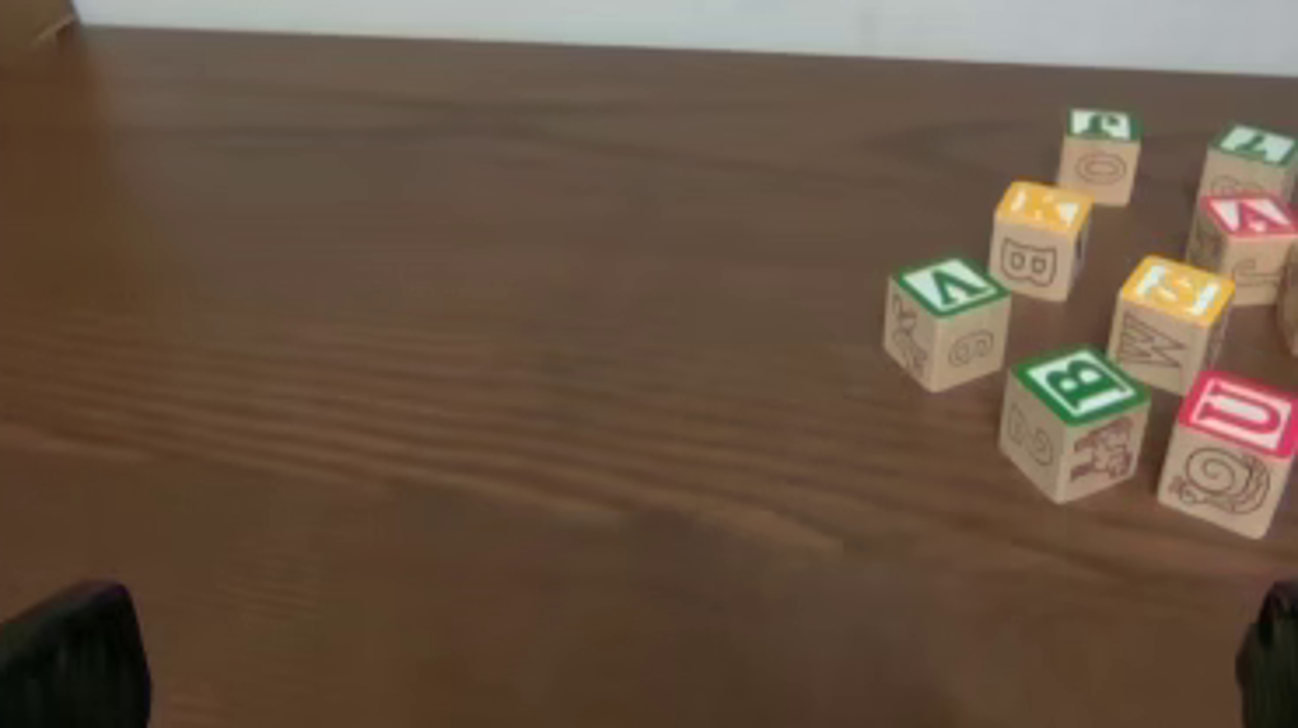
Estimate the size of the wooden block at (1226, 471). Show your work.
Physical size ~ 4.0 cm
Opposite edges: (1210, 520), (1254, 387)
Size in pixels = sqrt((1254 - 1210)**2 + (520 - 387)**2) = 140 px
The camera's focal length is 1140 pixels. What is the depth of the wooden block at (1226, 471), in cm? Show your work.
Distance from the camera = focal length * physical size / size in pixels = 1140 * 4.0 / 140 = 32.6 cm
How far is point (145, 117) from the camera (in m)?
0.59
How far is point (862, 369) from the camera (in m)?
0.39
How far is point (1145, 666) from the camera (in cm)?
28.3
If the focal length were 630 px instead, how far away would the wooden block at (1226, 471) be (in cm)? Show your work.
Distance from the camera = focal length * physical size / size in pixels = 630 * 4.0 / 140 = 18.0 cm
